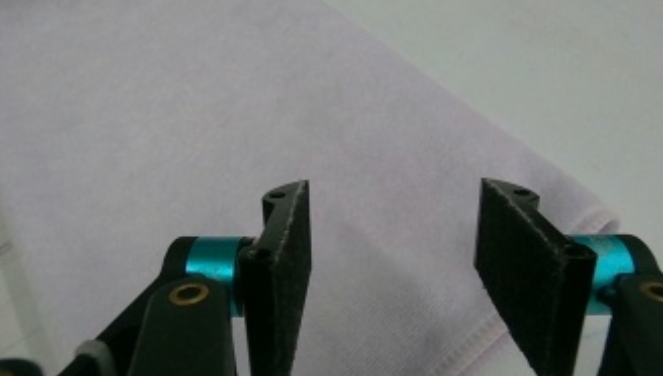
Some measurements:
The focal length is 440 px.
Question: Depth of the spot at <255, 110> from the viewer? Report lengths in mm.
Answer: Approximately 224 millimeters

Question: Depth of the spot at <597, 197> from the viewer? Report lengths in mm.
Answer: Approximately 176 millimeters

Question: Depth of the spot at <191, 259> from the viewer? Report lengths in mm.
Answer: Approximately 80 millimeters

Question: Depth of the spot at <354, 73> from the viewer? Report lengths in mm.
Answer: Approximately 230 millimeters

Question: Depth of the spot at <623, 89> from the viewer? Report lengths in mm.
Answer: Approximately 208 millimeters

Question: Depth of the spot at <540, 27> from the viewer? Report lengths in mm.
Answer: Approximately 237 millimeters

